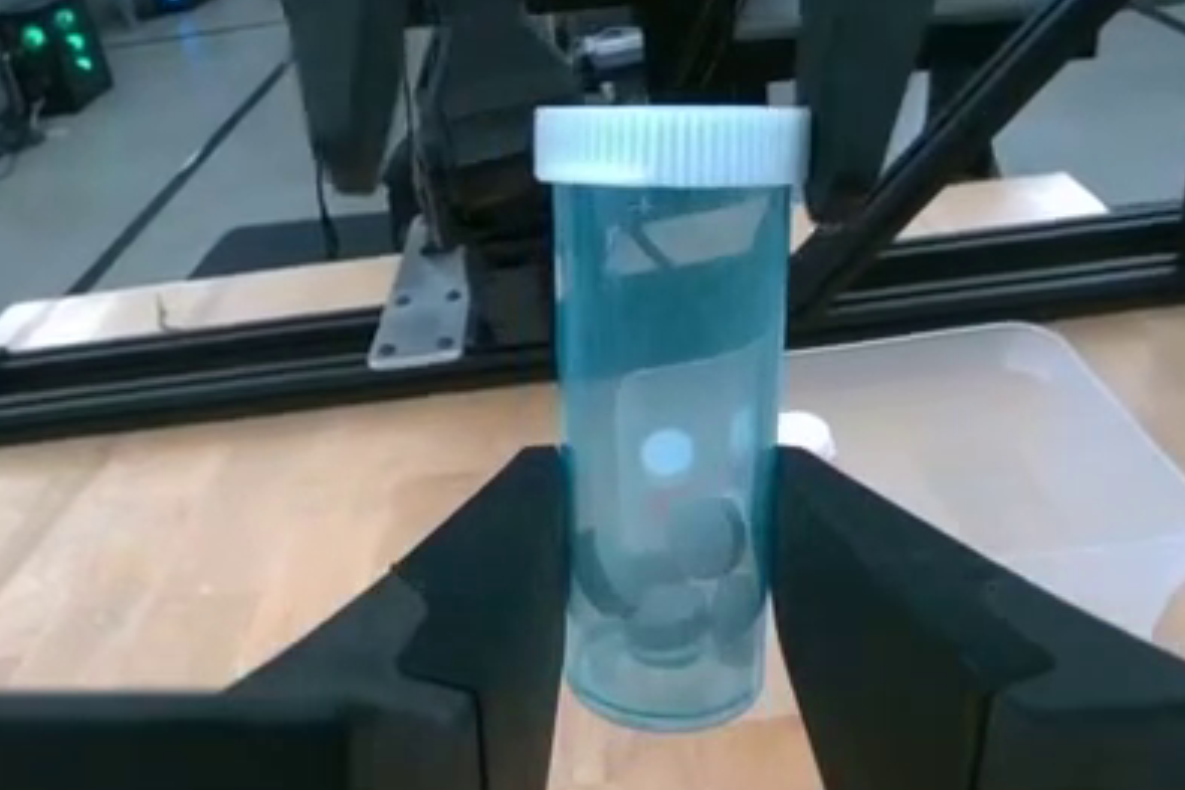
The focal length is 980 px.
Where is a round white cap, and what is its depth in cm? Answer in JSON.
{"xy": [604, 146], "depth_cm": 8.7}
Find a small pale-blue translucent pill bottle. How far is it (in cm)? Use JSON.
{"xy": [670, 176], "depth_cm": 8.6}
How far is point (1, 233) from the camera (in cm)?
322.9
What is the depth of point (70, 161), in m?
3.817
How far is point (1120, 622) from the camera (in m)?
0.299
